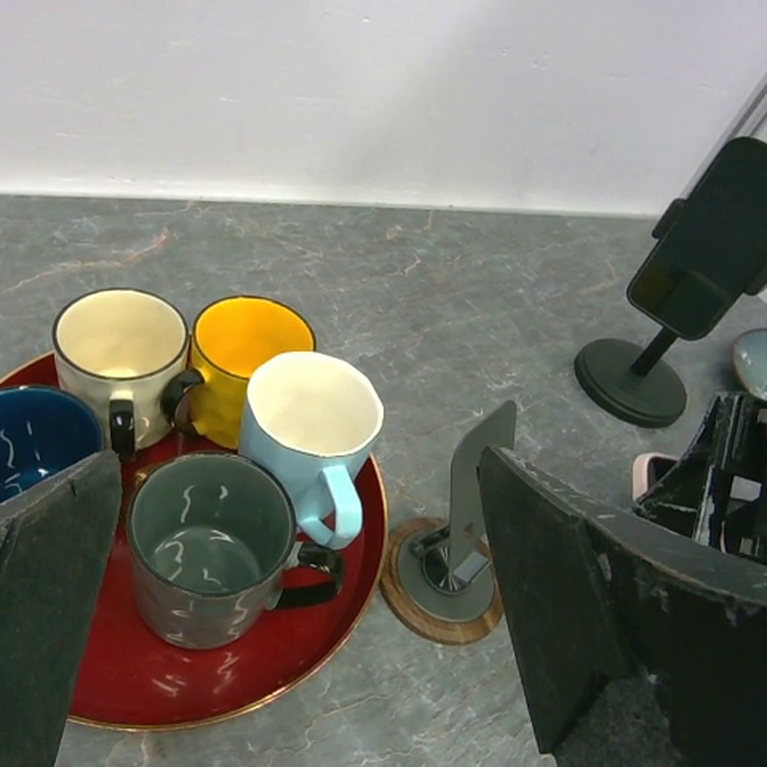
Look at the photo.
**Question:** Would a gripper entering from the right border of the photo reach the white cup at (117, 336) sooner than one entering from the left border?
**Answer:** no

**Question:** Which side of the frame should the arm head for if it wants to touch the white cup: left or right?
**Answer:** left

